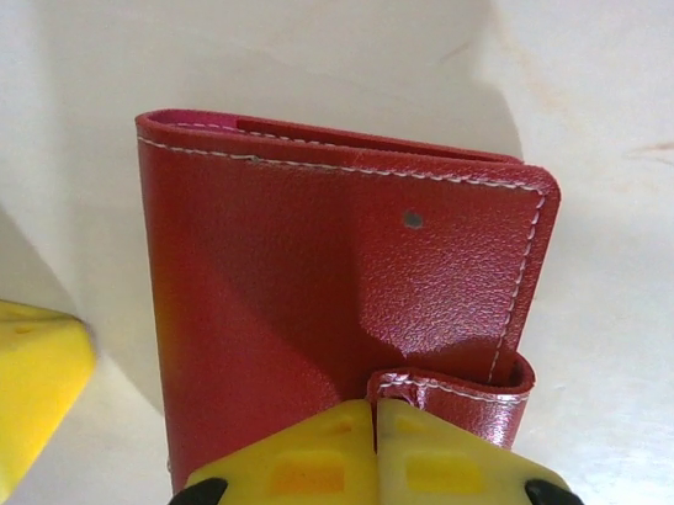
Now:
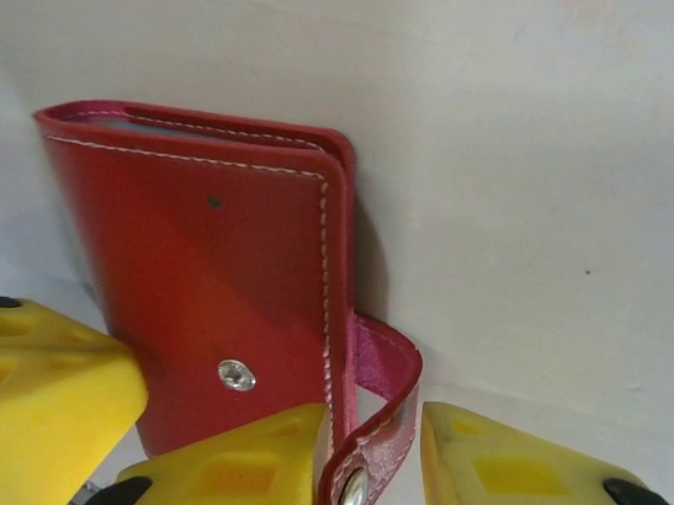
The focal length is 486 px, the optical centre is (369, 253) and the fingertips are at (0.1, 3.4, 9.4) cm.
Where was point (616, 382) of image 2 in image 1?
[547, 384]
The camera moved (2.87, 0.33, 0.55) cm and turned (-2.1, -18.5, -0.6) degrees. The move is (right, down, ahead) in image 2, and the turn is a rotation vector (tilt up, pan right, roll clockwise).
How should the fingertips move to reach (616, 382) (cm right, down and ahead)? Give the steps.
Same point in image 1: (547, 384)
Lens distortion: small
Corrected for the turn = (547, 384) rotated by (2.1, 18.5, 0.6) degrees = (752, 392)
Parallax in x = 752 - 616 = 136 px
Pixels from centre = 752 - 369 = 383 px
Depth = (focal length * move right - pixels from centre * move ahead) / parallax = (486 * 2.87 - 383 * 0.55) / 136 = (1394.82 - 210.65) / 136 = 1184.17 / 136 = 8.7 cm
Right of the camera = (x - centre x) * depth / focal length = (616 - 369) * 8.7 / 486 = 4.4 cm
Down from the camera = (y - centre y) * depth / focal length = (382 - 253) * 8.7 / 486 = 2.3 cm
From the fingertips = (right, down, depth) - fingertips = (4.4, 2.3, 8.7) - (0.1, 3.4, 9.4) = (4.3, -1.1, -0.7) cm
Is that point where the fingertips would close? maybe
